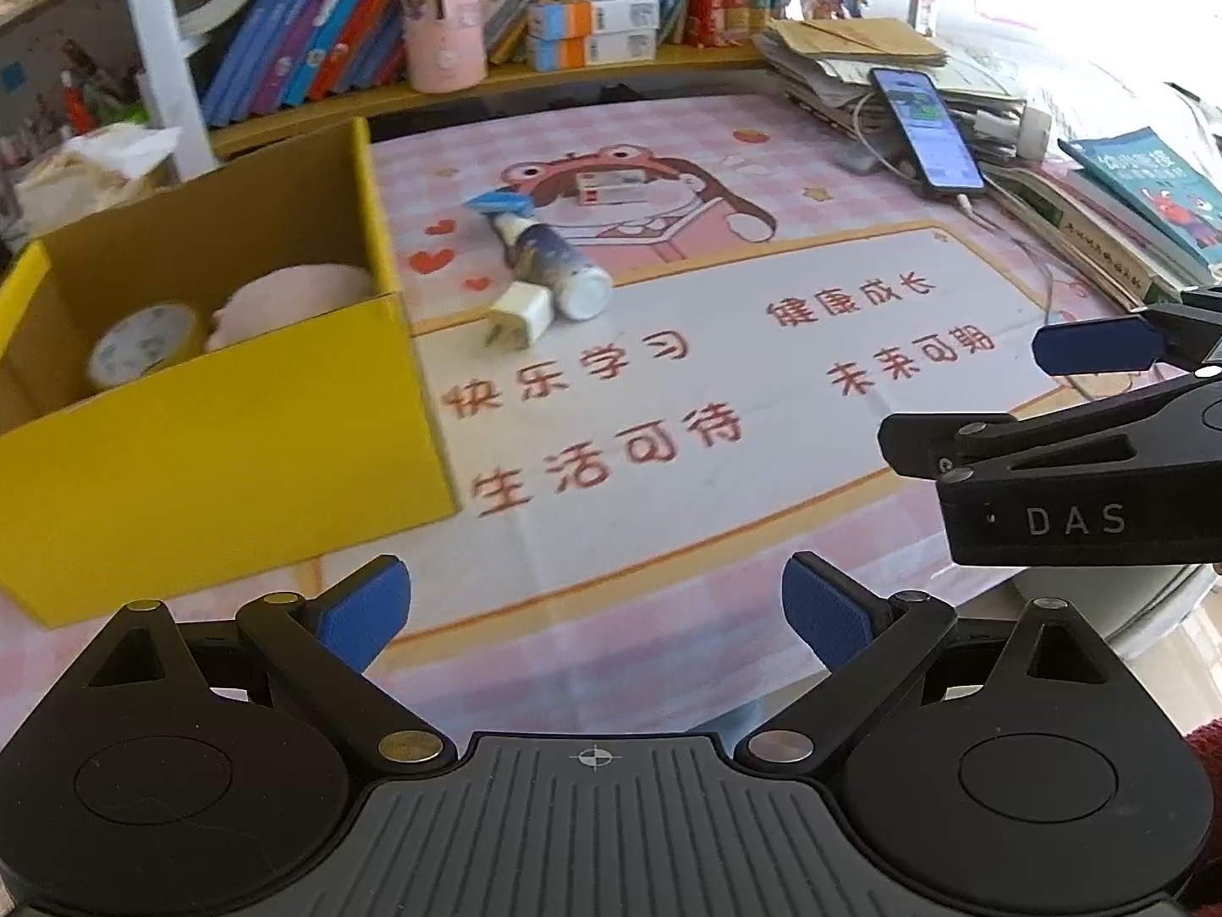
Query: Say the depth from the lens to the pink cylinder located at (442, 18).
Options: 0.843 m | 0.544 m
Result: 0.544 m
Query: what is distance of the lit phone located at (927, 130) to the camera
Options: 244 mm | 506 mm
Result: 506 mm
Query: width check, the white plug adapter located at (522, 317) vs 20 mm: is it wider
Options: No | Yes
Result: Yes
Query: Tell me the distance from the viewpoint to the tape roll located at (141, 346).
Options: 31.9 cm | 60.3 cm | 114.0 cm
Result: 31.9 cm
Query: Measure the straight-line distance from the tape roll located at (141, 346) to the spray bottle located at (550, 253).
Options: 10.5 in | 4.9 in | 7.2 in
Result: 10.5 in
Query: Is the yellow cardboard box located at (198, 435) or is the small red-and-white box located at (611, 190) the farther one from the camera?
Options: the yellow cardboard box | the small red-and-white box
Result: the small red-and-white box
